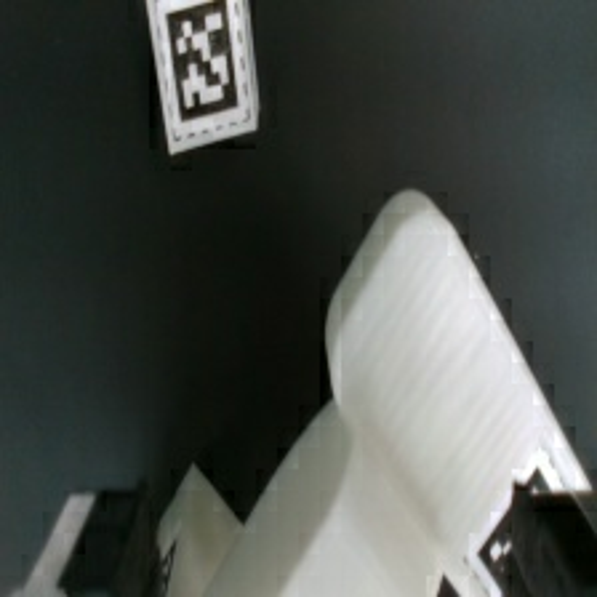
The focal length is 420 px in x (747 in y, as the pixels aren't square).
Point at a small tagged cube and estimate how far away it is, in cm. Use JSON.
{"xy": [201, 49], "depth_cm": 13.9}
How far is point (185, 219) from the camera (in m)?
0.180
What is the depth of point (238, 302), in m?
0.189
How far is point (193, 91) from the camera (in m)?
0.141
